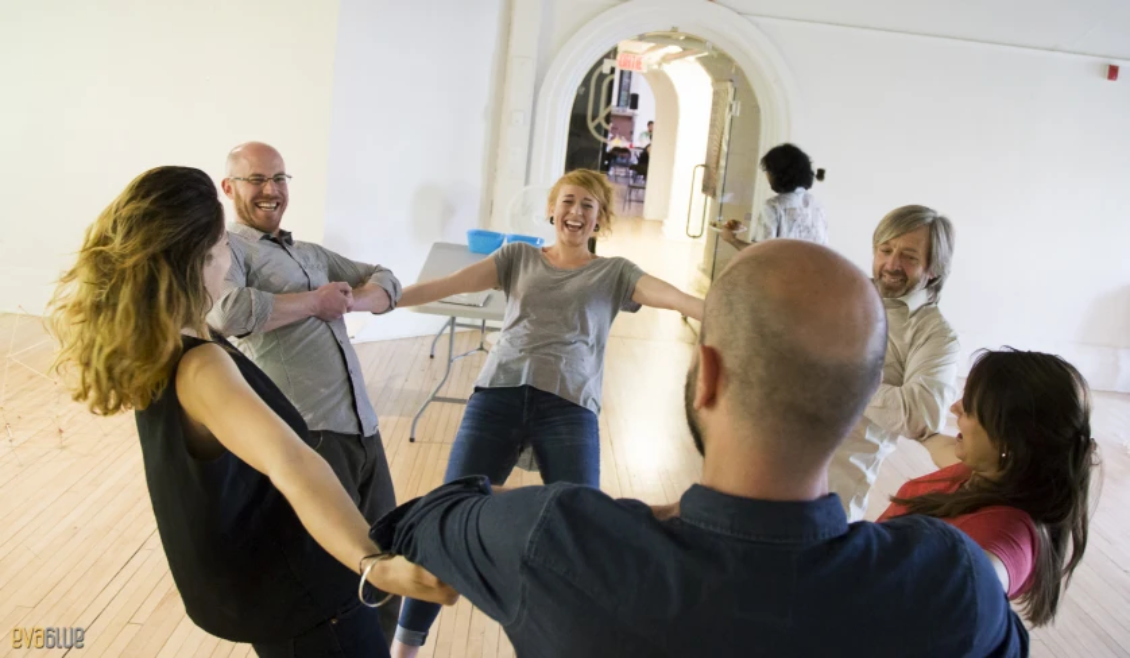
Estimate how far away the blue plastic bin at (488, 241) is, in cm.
569.1
